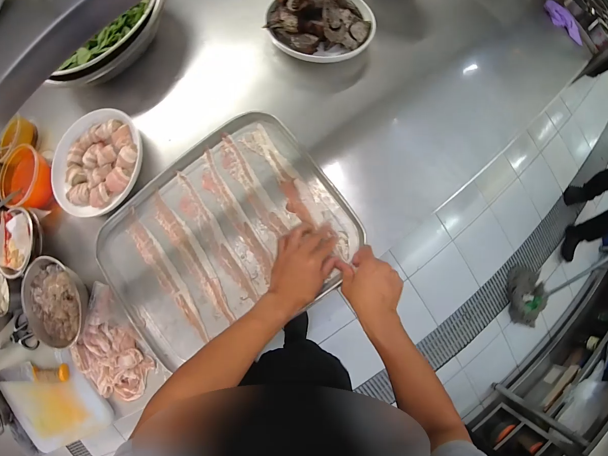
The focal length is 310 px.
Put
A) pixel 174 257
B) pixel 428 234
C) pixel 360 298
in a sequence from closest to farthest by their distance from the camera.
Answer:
pixel 360 298 < pixel 174 257 < pixel 428 234

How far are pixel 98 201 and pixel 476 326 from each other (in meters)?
1.70

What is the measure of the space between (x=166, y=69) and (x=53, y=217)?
43.2 cm

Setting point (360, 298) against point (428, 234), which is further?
point (428, 234)

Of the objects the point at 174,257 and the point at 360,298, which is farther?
the point at 174,257

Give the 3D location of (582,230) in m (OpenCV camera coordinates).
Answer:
(1.591, 0.012, 1.237)

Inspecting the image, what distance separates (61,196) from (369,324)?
24.89 inches

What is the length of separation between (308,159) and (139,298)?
421mm

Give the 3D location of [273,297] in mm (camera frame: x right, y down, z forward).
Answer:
(-45, 106, 466)

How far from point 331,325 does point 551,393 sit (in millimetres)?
1204

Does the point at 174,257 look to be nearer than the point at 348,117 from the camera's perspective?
Yes

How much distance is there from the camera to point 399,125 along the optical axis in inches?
24.17

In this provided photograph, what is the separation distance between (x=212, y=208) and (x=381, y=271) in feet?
1.05

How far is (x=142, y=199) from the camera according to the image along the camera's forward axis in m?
0.54

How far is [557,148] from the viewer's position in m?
1.42

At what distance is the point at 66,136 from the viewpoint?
51.1 cm

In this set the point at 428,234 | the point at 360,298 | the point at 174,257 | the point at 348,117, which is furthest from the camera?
the point at 428,234

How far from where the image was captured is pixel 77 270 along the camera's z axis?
530mm

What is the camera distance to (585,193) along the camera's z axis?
135.8 cm

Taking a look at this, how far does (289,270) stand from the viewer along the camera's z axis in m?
0.49

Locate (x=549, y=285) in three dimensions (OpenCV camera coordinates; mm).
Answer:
(1361, 311, 1309)

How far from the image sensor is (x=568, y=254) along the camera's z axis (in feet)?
4.21

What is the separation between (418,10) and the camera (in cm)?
62.7
